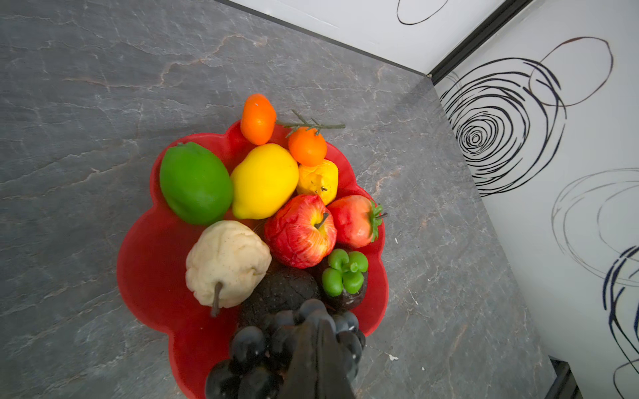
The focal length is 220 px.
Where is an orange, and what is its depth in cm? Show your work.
Position in the image: (258, 114)
Endpoints: (242, 115), (275, 123)
Apparent size = √((275 - 242)² + (123 - 115)²) = 34 px
Real size ≈ 3.0 cm
Depth = focal length × real size / apparent size = 220 × 3.0 / 34 = 19.4 cm
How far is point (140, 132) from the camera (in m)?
0.231
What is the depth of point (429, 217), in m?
0.421
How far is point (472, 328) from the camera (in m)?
0.379
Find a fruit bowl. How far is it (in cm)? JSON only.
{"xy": [160, 238], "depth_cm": 17.6}
